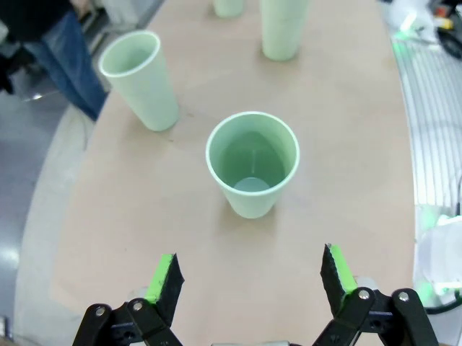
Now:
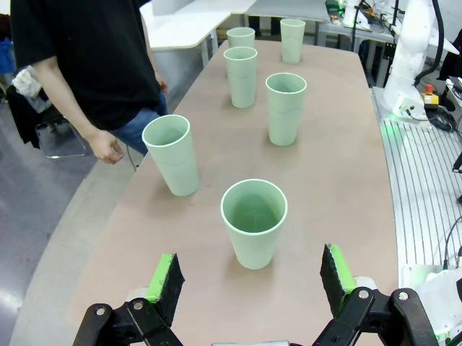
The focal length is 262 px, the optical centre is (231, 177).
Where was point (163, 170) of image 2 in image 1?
[132, 103]
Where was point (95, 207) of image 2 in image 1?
[77, 143]
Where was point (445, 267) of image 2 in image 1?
[457, 212]
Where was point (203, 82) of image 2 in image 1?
out of view
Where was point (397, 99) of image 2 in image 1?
[405, 17]
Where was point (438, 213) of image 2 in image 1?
[449, 147]
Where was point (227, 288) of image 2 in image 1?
[222, 244]
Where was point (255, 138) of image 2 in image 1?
[245, 52]
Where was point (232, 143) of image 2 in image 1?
[217, 59]
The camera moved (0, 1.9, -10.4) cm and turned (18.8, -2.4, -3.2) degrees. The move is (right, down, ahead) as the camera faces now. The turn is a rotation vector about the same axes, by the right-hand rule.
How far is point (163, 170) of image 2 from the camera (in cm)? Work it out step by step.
Match in image 1: (132, 103)
Lens distortion: too large to triangulate
Estimated depth ≈ 49.1 cm
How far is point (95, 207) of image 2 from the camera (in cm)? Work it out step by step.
Match in image 1: (77, 143)
Lens distortion: too large to triangulate
Estimated depth ≈ 170.6 cm
